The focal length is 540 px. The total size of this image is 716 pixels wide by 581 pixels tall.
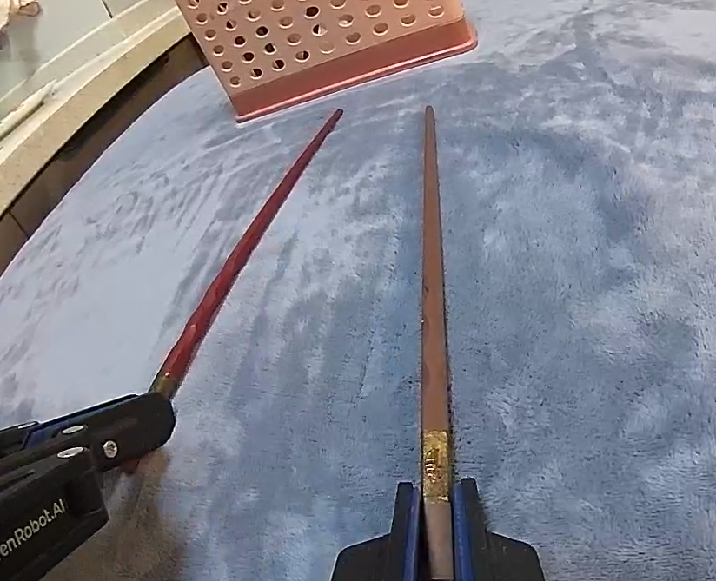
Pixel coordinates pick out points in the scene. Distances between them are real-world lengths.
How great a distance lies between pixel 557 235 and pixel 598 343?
4.9cm

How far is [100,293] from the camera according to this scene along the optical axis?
0.28 metres

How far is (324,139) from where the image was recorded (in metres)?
0.30

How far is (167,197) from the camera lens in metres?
0.34

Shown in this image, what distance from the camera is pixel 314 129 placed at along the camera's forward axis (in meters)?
0.32

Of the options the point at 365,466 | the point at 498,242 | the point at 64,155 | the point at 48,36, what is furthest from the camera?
the point at 48,36

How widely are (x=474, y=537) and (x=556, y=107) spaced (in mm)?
211

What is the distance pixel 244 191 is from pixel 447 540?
0.754 ft

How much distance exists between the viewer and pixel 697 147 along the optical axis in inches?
7.07

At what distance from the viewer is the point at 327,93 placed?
36.3cm

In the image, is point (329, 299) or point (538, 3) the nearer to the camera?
point (329, 299)

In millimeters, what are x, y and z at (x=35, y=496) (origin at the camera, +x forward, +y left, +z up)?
(91, 69, -39)

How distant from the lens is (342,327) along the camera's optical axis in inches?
7.12

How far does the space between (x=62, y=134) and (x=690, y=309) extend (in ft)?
2.12

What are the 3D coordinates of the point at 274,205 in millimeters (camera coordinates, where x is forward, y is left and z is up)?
(263, 42, 42)

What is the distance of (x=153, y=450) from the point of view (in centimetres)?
16.9

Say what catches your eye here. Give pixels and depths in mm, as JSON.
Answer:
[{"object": "basket", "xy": [314, 1], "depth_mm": 321}, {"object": "red chopstick", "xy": [235, 266], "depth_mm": 236}, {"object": "brown chopstick", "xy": [433, 269], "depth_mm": 179}]

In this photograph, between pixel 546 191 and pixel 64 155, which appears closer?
pixel 546 191
